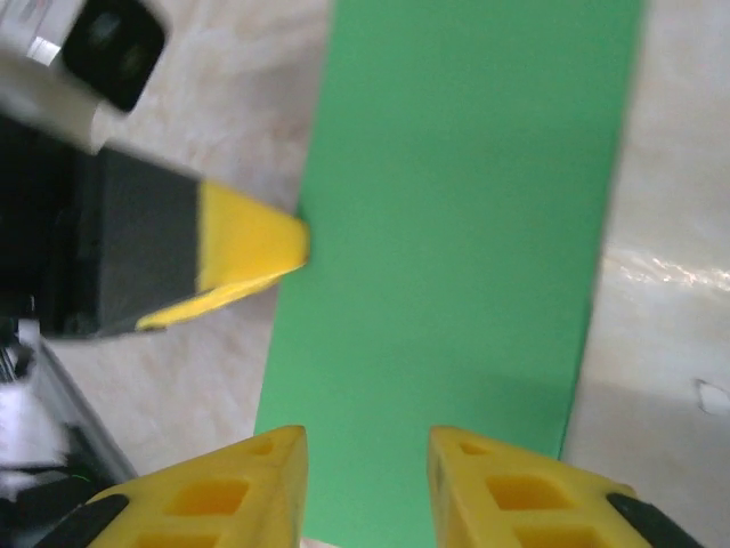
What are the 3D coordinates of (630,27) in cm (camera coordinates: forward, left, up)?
(12.1, -7.2, 6.8)

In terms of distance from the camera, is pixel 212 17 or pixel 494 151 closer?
pixel 494 151

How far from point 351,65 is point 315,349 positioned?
4.25 inches

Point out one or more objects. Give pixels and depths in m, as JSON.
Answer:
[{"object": "green sheet", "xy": [456, 228], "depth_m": 0.152}]

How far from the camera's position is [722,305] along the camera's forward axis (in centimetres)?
10.7

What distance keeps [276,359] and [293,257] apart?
1.63 inches

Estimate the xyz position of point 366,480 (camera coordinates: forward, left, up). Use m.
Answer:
(0.160, -0.001, -0.072)

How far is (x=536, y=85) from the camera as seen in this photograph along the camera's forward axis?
138 millimetres

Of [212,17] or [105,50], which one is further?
[212,17]

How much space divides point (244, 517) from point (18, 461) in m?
0.797

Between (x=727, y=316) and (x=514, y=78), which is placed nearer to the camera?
(x=727, y=316)

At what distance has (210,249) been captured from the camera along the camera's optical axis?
0.447 ft

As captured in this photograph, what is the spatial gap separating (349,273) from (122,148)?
84 millimetres

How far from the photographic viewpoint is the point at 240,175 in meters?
0.257

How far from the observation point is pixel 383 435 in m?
0.159

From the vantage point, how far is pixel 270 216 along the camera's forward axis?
150 mm

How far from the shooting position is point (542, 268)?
137mm

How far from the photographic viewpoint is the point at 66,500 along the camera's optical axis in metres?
0.386
